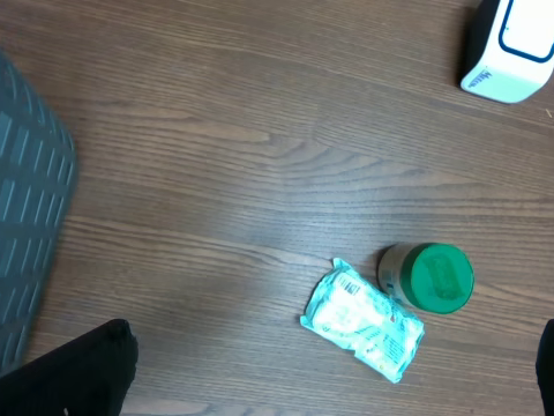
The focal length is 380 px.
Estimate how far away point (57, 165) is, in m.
0.296
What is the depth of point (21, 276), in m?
0.272
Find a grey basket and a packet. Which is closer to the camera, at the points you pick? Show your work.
Grey basket: pixel (10, 145), depth ≈ 22.3 cm
Packet: pixel (354, 317), depth ≈ 38.4 cm
Compare the depths: 22.3 < 38.4
Closer: grey basket
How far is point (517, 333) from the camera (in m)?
0.451
